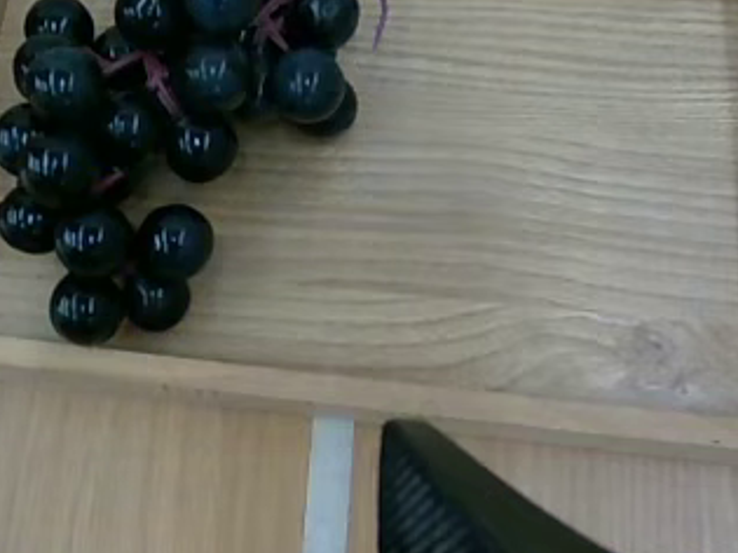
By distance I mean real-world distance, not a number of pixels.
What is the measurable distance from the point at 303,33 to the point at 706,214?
0.431ft

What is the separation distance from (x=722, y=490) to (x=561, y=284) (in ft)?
0.231

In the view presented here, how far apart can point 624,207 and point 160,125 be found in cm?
14.1

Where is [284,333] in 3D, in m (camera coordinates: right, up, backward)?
(-0.025, -0.017, -0.267)

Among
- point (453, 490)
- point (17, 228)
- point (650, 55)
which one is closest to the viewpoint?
point (453, 490)

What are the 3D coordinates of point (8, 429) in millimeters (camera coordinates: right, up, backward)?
(-107, -46, -260)

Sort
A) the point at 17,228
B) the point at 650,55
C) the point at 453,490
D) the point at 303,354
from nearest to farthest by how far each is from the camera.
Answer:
the point at 453,490
the point at 17,228
the point at 303,354
the point at 650,55

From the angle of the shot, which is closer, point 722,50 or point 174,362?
point 174,362

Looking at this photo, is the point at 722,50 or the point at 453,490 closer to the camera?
the point at 453,490

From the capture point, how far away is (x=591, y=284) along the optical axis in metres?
0.278

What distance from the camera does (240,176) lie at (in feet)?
0.918

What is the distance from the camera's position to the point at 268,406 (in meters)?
0.261

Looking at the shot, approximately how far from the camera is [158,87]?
0.242 metres

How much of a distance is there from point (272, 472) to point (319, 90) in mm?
109

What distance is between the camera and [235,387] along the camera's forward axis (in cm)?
24.6

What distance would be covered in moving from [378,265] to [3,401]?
0.119 meters

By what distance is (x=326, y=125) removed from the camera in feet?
0.889

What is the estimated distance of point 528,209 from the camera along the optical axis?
28.3 cm

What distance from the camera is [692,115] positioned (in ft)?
0.970

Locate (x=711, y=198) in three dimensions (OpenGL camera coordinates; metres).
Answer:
(0.101, 0.024, -0.288)

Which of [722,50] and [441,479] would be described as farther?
[722,50]

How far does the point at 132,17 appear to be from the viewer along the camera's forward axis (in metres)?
0.234

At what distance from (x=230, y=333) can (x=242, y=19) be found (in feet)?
0.297
